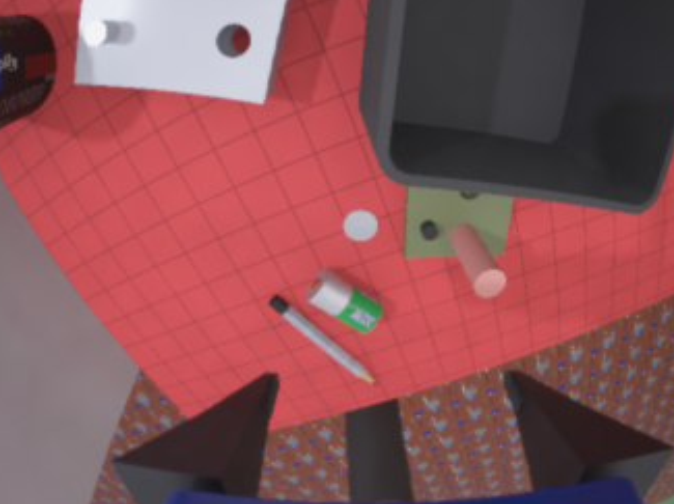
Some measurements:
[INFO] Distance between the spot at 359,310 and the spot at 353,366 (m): 0.07
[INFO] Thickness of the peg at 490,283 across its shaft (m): 0.02
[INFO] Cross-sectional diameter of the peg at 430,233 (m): 0.01
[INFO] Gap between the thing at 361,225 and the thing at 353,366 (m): 0.07
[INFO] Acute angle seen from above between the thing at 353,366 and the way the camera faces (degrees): 39
